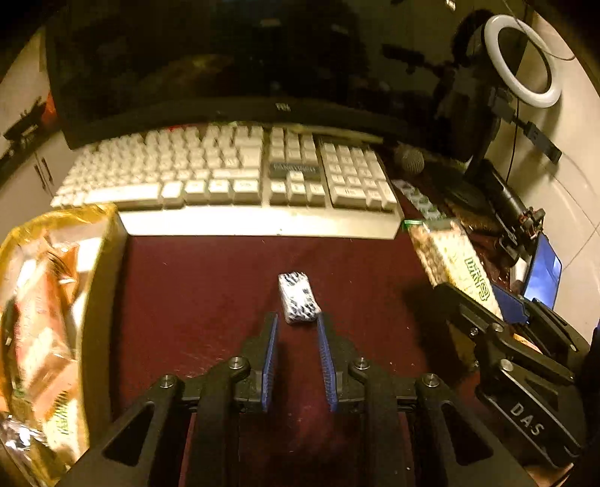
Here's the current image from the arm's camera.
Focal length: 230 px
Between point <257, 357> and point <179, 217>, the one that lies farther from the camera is point <179, 217>.
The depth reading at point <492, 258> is 0.23 metres.
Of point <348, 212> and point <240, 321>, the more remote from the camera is point <348, 212>.
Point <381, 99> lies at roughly 0.25 metres from the camera.
